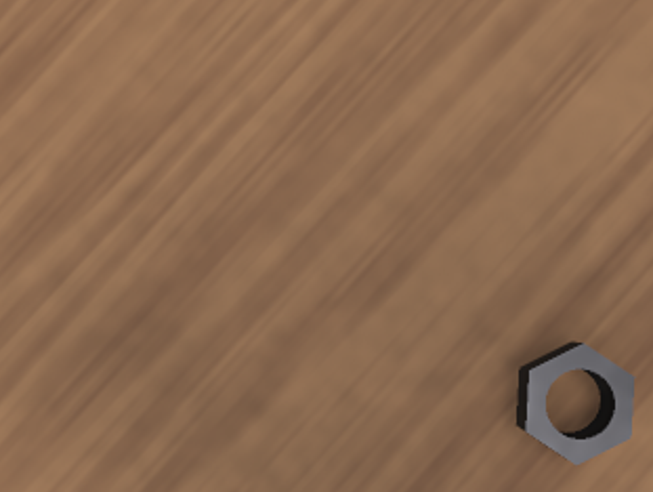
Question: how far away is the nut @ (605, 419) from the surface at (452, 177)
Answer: Approx. 0.072 meters.

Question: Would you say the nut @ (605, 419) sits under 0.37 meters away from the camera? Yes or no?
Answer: Yes.

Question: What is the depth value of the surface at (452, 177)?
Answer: Approx. 0.250 meters.

